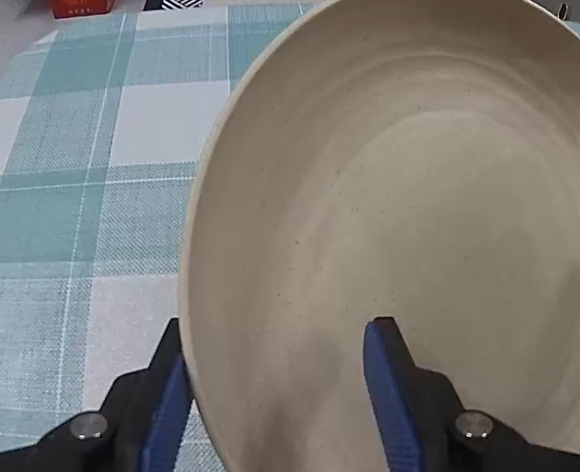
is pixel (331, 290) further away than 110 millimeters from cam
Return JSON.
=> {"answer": true}
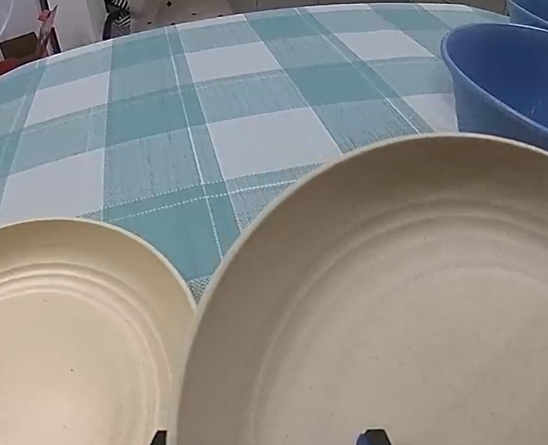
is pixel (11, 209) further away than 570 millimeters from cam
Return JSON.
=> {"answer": false}
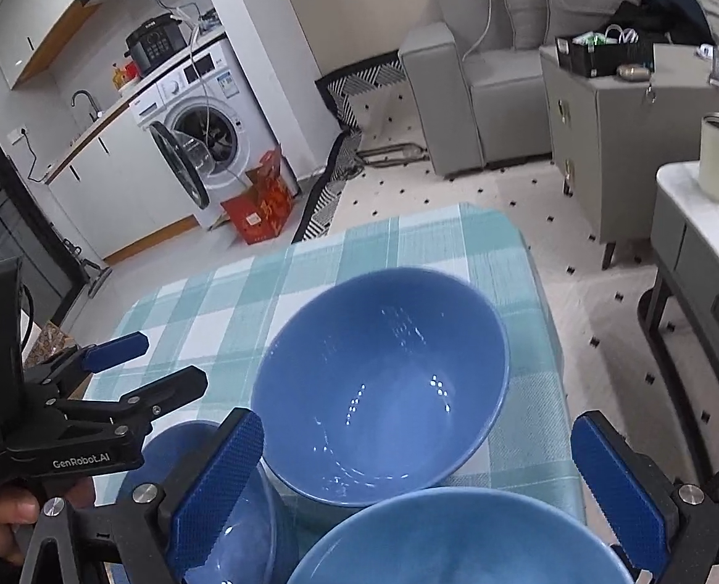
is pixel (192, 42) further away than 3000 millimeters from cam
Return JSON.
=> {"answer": false}
